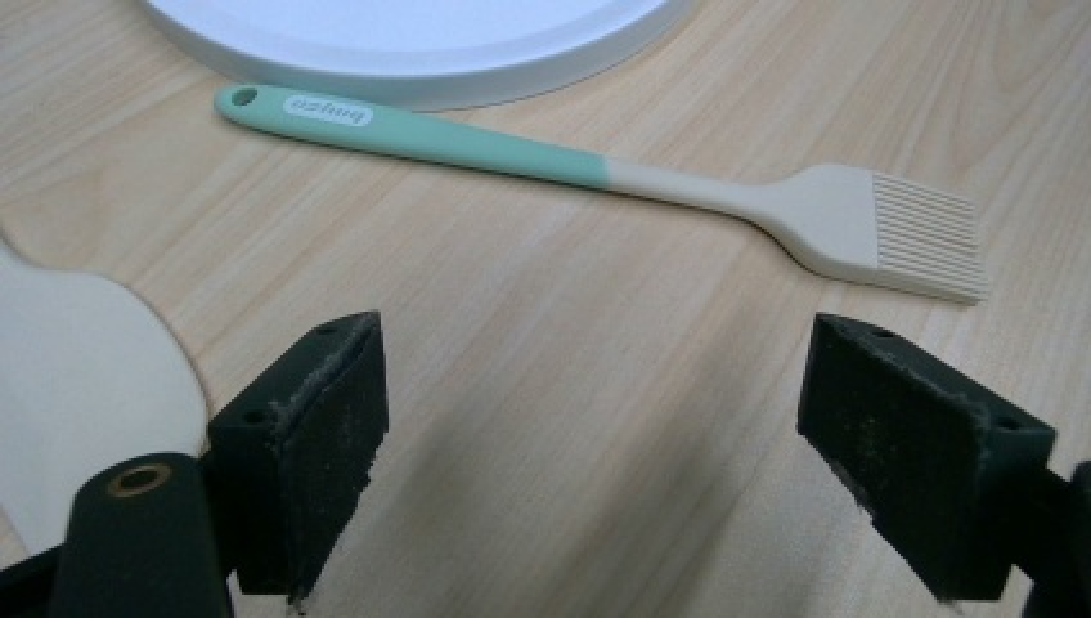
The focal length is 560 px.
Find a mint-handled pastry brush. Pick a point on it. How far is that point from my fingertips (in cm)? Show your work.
Where the fingertips would meet: pixel (593, 346), depth ≈ 11.4 cm
Mint-handled pastry brush: pixel (868, 227), depth ≈ 13.7 cm
Ahead = object depth − fingertip depth = 13.7 − 11.4 = 2.3 cm
Right of the fingertips ≈ 7.0 cm
Down from the fingertips ≈ -2.8 cm
Straight-line distance = √(ahead² + right² + down²) = √(2.3² + 7.0² + (-2.8)²) = 7.9 cm
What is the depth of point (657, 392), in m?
0.125
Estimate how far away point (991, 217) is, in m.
0.150
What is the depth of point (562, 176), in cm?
14.5
